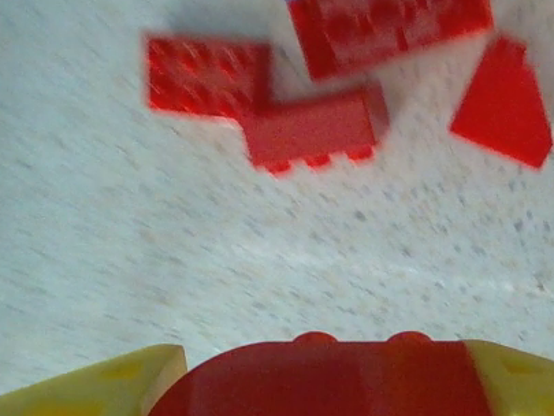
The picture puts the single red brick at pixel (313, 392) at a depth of 7.4 cm.
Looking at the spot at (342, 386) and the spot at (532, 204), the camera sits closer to the spot at (342, 386).
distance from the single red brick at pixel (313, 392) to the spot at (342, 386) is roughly 0.4 cm
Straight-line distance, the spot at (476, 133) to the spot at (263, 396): 12.5 cm.
